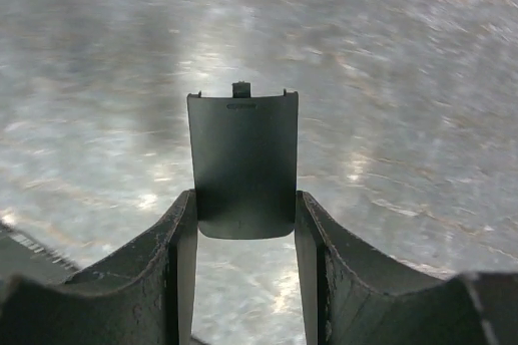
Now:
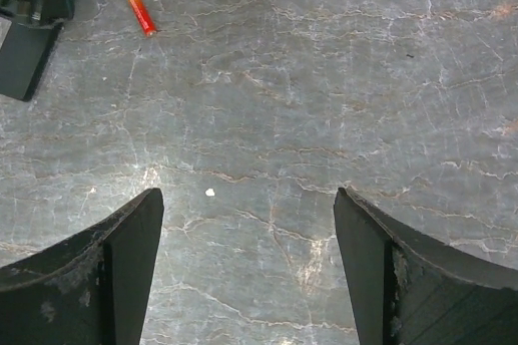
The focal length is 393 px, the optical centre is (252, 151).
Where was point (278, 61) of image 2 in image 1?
[380, 48]
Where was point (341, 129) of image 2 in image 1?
[434, 146]
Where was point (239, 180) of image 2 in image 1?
[305, 177]
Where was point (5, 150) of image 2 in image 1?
[66, 93]
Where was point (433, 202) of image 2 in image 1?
[515, 248]
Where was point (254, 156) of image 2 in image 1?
[327, 156]
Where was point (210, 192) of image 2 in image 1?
hidden
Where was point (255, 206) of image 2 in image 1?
hidden
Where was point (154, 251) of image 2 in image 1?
on the gripper
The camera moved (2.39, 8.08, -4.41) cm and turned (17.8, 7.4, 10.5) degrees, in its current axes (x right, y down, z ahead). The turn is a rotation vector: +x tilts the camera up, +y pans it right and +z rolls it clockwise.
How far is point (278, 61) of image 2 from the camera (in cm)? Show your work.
Match in image 1: (380, 48)
Lens distortion: small
Without the rotation = (380, 48) rotated by (-17.8, -7.4, -10.5) degrees = (314, 158)
Shift in y = 158 - 61 = 97 px
Pixels from centre = 158 - 151 = 7 px
Depth = (focal length × move down - pixels from centre × move ahead) / shift = (393 × 8.08 - 7 × (-4.41)) / 97 = (3175.44 - (-30.87)) / 97 = 3206.31 / 97 = 33.1 cm
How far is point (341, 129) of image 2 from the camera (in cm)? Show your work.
Match in image 1: (434, 146)
Lens distortion: small
Without the rotation = (434, 146) rotated by (-17.8, -7.4, -10.5) degrees = (387, 239)
Shift in y = 239 - 129 = 110 px
Pixels from centre = 239 - 151 = 88 px
Depth = (focal length × move down - pixels from centre × move ahead) / shift = (393 × 8.08 - 88 × (-4.41)) / 110 = (3175.44 - (-388.08)) / 110 = 3563.52 / 110 = 32.4 cm
